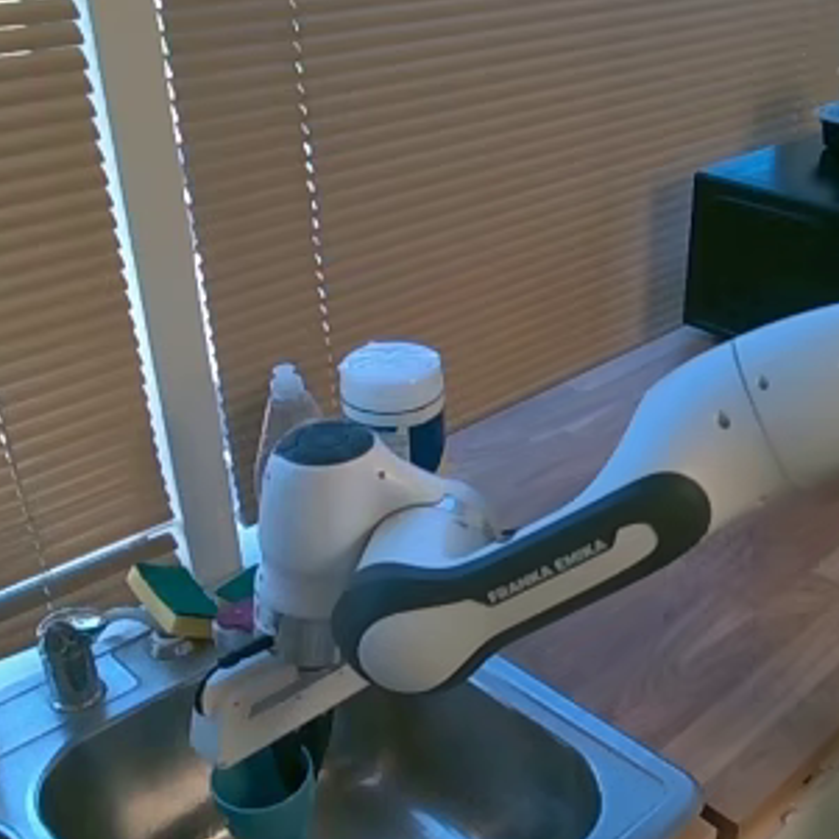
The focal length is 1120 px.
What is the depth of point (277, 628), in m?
0.83
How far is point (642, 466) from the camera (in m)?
0.69
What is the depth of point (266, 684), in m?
0.84
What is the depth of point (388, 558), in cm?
74.1
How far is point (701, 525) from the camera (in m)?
0.70
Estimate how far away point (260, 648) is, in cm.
83.9
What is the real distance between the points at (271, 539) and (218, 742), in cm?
16.2
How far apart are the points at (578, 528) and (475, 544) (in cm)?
11.6
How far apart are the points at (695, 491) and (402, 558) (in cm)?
19.5
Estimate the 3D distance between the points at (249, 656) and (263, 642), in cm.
1.5
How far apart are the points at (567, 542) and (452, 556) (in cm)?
9.7
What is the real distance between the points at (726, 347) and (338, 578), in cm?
31.8
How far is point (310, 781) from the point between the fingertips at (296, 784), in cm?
1.5
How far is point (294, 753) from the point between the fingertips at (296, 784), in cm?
5.9
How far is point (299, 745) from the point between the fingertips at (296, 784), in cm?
6.4
